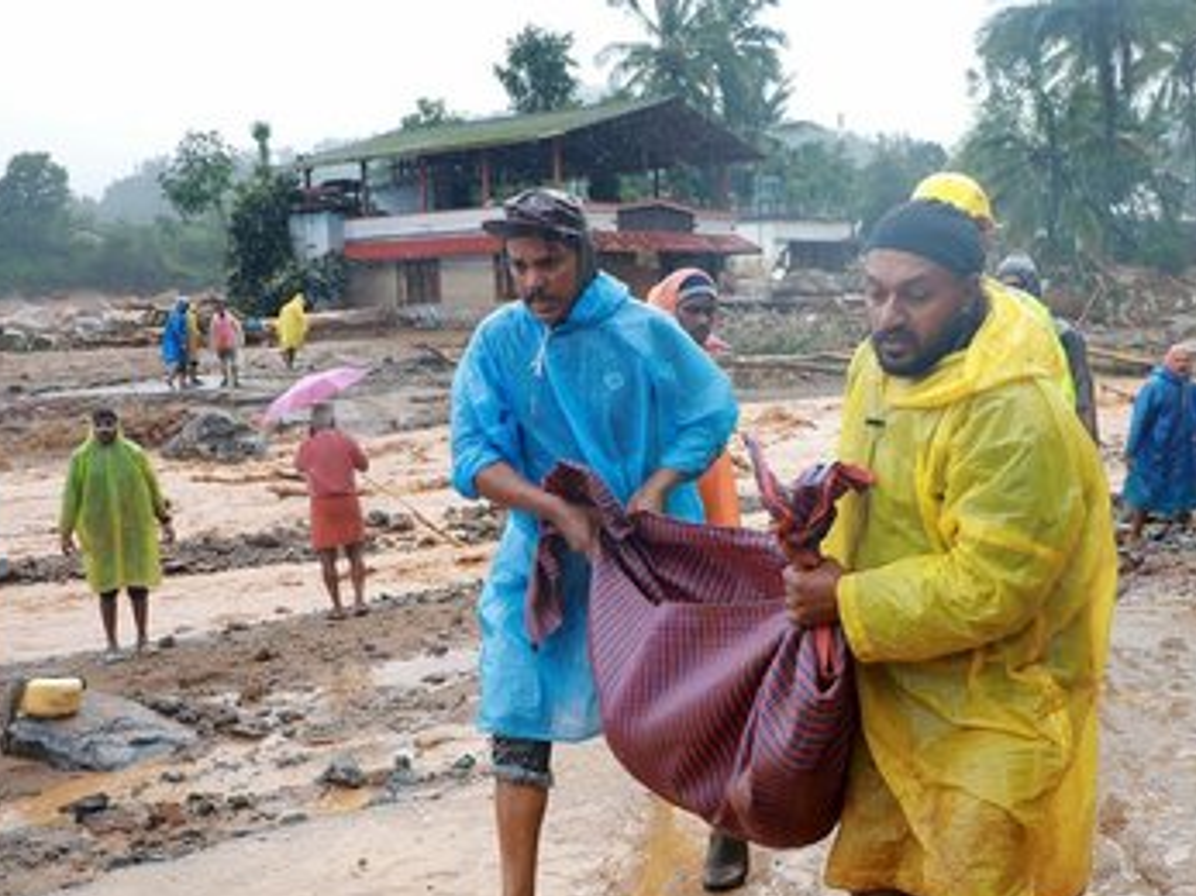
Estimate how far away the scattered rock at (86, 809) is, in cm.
499.2
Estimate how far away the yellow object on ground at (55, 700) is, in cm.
598.8
